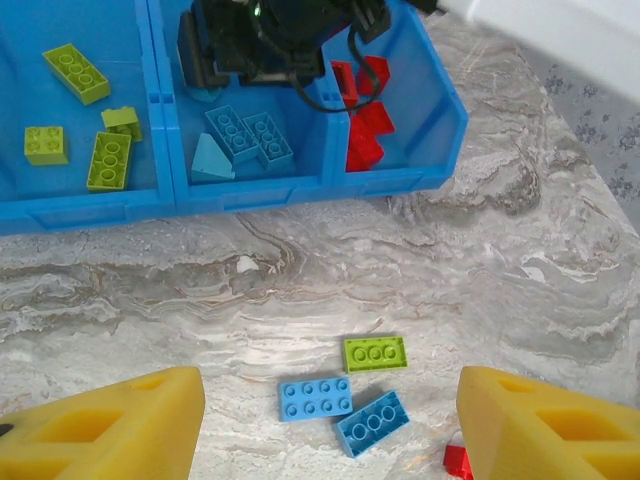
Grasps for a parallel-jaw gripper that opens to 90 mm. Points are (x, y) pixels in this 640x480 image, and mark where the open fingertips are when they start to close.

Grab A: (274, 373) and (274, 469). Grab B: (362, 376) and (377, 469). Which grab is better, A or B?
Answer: B

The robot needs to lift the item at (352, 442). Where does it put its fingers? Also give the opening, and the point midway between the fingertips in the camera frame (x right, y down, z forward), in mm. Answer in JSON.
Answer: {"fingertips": [[342, 372], [347, 464]], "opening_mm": 78, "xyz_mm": [18, 162, 359]}

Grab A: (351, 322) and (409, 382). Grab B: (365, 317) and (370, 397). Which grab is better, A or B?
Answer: A

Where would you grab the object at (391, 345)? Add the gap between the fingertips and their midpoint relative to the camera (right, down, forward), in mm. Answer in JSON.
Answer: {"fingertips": [[368, 329], [376, 383]], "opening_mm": 53, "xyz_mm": [48, 115, 393]}

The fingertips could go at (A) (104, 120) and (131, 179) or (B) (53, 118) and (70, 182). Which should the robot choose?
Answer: B

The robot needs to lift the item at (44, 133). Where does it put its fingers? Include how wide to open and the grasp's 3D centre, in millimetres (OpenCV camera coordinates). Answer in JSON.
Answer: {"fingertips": [[54, 182], [63, 121]], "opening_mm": 74, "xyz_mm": [-266, -90, 388]}

